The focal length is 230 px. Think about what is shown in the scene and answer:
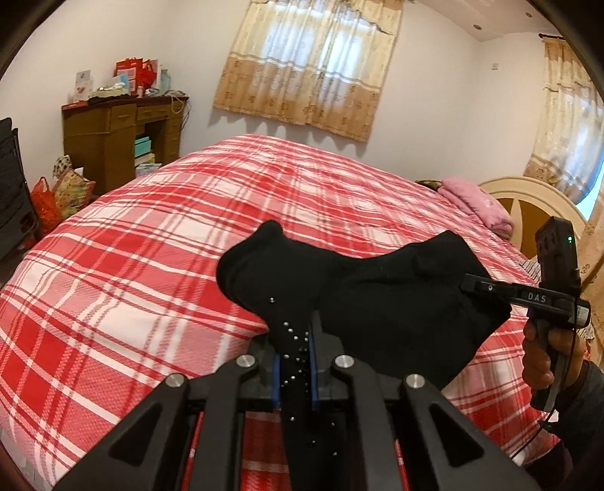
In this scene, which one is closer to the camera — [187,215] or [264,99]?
[187,215]

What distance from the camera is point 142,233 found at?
0.229 m

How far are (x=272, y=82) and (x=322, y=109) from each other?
1.745ft

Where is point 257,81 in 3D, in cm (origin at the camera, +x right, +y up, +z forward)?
(-33.8, 162.5, 164.6)

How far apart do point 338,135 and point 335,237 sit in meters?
2.016

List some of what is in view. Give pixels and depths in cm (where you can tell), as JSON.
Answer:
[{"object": "brown desk", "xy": [121, 136], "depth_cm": 105.3}, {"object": "red plaid bed", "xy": [151, 234], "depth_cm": 23.4}, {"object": "black pants", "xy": [378, 298], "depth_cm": 17.8}, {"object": "pink folded cloth", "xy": [476, 202], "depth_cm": 111.7}, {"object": "cream headboard", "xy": [529, 196]}]

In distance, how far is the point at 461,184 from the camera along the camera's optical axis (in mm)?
1258

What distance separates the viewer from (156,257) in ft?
0.691

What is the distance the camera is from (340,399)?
0.066m

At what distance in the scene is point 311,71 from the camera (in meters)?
1.575

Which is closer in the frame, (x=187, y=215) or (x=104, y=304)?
(x=104, y=304)

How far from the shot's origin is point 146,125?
150.4 cm

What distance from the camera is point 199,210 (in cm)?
30.9

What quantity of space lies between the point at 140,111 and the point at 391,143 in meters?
2.271

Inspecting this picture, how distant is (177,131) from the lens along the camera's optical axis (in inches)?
71.01

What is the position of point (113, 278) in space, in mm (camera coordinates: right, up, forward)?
(-168, -19, 166)

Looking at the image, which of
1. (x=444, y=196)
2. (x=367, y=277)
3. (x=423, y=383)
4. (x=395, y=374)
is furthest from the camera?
(x=444, y=196)

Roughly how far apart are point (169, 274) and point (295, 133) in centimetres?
217.7
